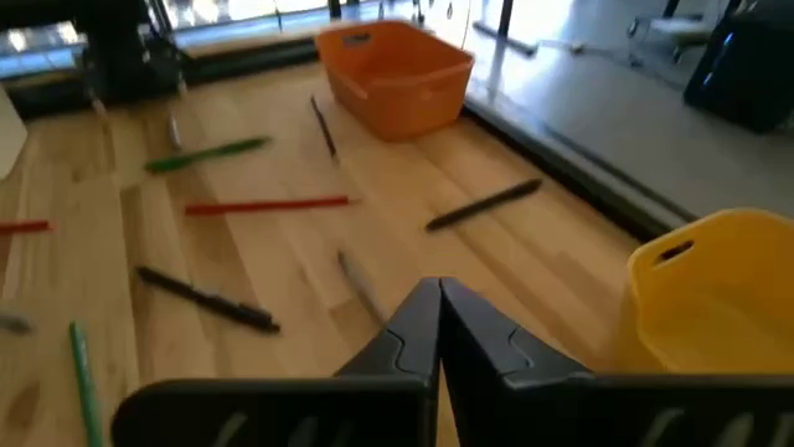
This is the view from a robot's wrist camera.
The gripper is lined up with the black pen at <254, 317> once it moves 12.2 cm left and 11.4 cm down.
The TCP must translate sideways to align with the green pencil at <89, 407>, by 21.0 cm left.
The red pencil at <194, 210> is positioned to the gripper's left.
In the wrist camera image, the vertical offset of the green pencil at <89, 407> from the gripper's pointing line is 14.1 cm down.
In the gripper's forward direction, the gap from the tips to the green pencil at <89, 407> measures 9.8 cm.
The approach depth from the fingertips to the black pen at <254, 317> is about 15.8 cm.
